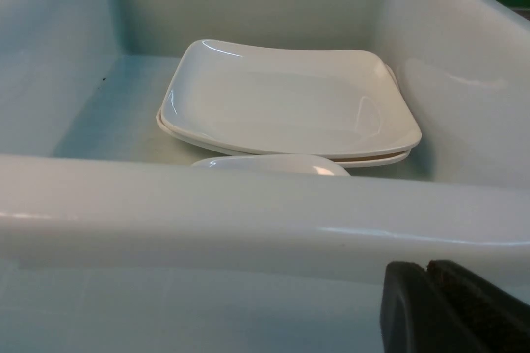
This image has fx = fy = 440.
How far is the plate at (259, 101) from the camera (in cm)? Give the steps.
Actual size ~ 23.7 cm
Opposite edges: (167, 92), (408, 109)
Apparent size = sqrt((408 - 167)**2 + (109 - 92)**2) = 242 px
Depth = focal length * actual size / apparent size = 440 * 23.7 / 242 = 43.1 cm
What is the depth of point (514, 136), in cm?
29.0
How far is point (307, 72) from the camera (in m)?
0.521
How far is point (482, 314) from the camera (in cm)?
8.9
